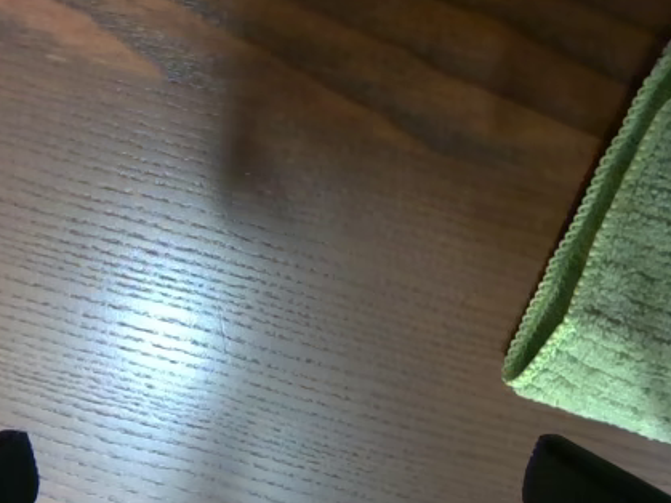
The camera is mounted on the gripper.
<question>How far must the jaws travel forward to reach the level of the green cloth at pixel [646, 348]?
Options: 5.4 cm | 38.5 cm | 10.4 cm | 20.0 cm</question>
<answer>5.4 cm</answer>
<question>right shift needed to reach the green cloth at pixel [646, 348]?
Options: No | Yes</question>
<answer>Yes</answer>
